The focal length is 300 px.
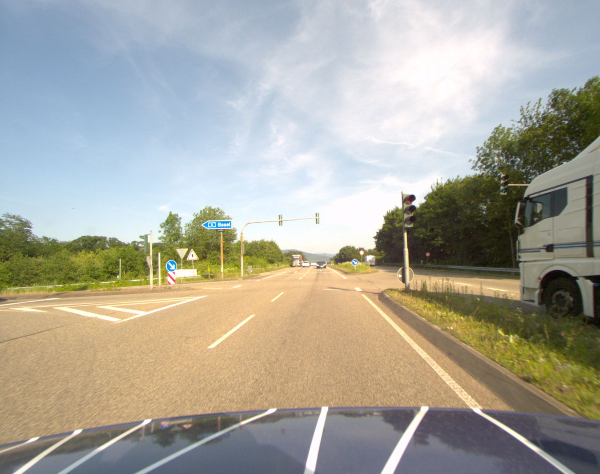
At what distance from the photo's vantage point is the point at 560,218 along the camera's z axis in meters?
5.95

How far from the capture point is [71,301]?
1642 centimetres

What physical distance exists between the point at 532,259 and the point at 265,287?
15.0 m

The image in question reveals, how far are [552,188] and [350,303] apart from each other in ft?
21.7

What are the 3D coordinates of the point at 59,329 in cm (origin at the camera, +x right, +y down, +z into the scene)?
(-687, 268, 893)

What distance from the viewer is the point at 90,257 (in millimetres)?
69229

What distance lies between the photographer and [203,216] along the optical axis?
48.1 meters

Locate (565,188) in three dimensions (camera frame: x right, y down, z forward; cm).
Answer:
(568, -103, 592)

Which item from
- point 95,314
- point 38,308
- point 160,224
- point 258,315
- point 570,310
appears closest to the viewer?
point 570,310

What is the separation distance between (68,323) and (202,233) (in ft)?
122

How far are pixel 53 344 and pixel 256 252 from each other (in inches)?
2821

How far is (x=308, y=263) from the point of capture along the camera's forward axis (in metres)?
78.1

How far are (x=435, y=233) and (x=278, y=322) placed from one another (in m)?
42.9

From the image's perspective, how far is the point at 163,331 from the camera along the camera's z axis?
7.72 metres

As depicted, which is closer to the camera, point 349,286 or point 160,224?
point 349,286

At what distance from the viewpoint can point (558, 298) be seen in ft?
19.5

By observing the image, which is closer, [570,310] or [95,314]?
[570,310]

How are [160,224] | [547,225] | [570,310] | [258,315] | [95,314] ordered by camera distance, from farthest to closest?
[160,224] > [95,314] > [258,315] > [547,225] > [570,310]

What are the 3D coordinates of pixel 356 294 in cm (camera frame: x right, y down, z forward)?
(258, 260, 1304)

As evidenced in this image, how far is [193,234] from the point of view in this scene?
46700mm

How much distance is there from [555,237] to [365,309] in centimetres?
511

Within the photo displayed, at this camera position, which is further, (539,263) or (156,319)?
(156,319)

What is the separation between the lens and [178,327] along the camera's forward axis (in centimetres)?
805
